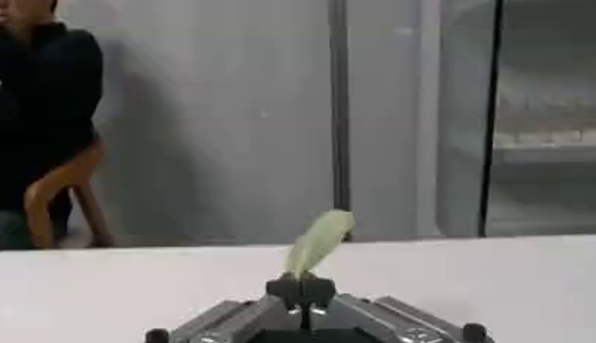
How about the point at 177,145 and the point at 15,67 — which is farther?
the point at 177,145

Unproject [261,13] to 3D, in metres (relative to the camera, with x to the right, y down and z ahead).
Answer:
(-0.130, -0.553, 1.716)

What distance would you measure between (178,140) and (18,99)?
2.340 ft

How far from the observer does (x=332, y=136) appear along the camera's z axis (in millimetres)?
1816

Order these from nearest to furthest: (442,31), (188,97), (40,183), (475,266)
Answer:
(475,266) → (40,183) → (442,31) → (188,97)

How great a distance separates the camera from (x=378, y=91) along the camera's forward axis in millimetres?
1765

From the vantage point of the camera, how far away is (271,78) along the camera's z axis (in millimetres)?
1774

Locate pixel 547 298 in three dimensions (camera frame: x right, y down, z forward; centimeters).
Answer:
(23.1, 11.8, 44.6)

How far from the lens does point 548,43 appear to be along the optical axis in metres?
1.510

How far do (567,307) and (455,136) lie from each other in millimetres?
901

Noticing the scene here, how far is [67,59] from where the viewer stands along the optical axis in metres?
1.282

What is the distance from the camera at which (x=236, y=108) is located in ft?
5.938

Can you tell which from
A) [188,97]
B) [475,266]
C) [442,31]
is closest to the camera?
[475,266]

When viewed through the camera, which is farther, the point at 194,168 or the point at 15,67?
the point at 194,168

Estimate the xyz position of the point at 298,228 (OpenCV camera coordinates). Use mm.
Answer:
(-2, 228, 1933)

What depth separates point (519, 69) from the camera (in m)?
1.538

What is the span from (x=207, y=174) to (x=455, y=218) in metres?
0.980

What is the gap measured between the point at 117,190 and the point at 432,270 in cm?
166.3

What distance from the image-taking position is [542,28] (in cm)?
149.8

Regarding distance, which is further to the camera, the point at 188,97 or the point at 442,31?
the point at 188,97

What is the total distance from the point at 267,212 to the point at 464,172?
2.960 ft

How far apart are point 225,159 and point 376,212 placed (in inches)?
24.58

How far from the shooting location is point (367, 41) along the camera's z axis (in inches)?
67.77
